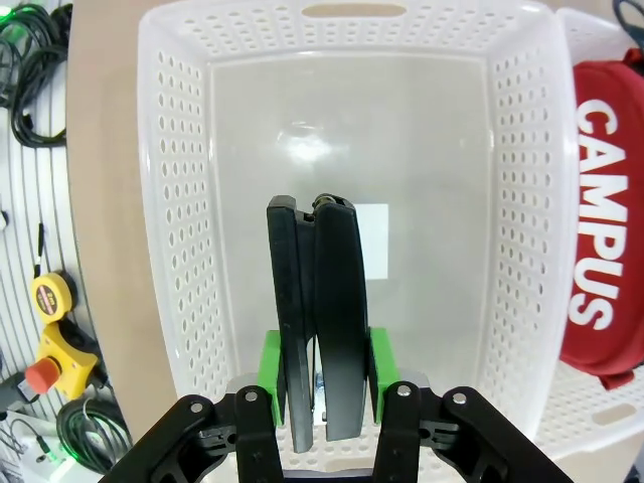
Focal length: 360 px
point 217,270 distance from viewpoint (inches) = 9.4
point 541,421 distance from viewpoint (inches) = 8.8
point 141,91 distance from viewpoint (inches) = 5.8
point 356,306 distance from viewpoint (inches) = 5.1
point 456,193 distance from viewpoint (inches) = 9.0
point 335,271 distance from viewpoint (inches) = 5.0
